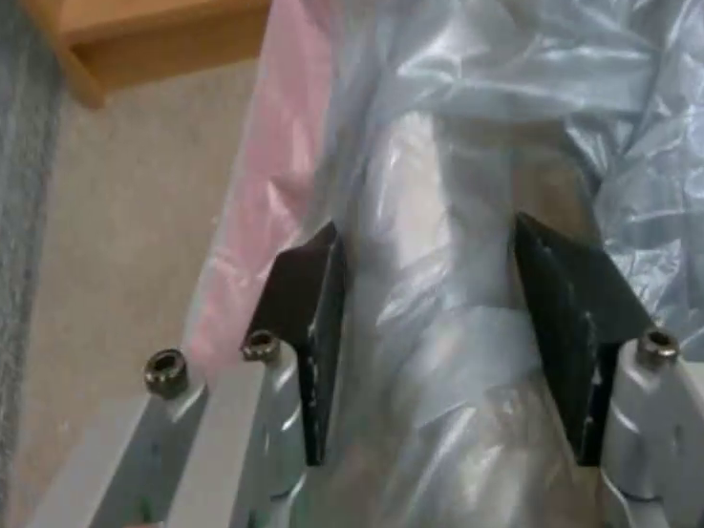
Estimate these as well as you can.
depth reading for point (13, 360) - 39.6 centimetres
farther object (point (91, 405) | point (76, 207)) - Point (76, 207)
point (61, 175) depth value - 45.7 centimetres
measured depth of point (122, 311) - 39.9 centimetres
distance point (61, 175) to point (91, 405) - 18.3 centimetres
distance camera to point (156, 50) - 45.8 centimetres
